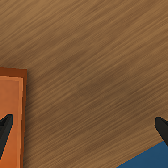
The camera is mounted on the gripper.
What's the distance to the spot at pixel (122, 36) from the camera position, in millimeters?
It's about 291 mm away.
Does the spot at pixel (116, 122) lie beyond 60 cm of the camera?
No
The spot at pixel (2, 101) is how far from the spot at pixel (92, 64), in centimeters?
Estimated: 12.8 cm.
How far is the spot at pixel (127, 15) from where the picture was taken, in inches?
That's 11.1 in.
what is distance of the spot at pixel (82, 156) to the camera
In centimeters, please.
I'd say 34.2 cm.
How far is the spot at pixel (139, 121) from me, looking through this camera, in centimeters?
Around 33.2 cm.
